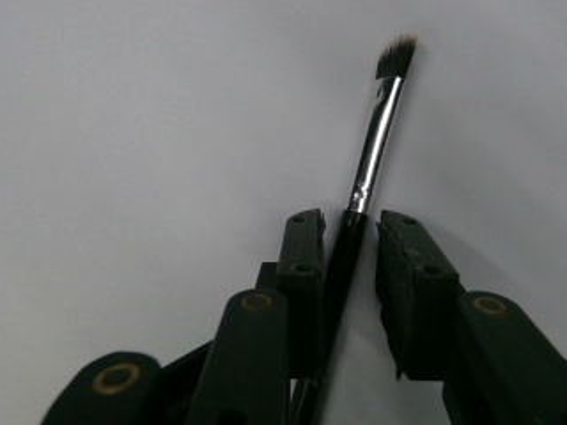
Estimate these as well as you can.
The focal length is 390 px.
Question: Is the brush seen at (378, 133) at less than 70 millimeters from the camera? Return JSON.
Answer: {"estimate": false}

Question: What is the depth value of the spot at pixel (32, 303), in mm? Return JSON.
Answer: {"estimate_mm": 124}

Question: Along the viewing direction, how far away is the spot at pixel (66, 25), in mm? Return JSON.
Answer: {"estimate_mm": 130}

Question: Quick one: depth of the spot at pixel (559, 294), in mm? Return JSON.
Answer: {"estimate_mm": 103}

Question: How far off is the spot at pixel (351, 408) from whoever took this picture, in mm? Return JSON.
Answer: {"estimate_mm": 108}

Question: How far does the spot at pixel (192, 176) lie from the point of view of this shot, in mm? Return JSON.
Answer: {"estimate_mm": 120}

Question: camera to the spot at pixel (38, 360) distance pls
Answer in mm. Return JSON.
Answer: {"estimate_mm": 122}

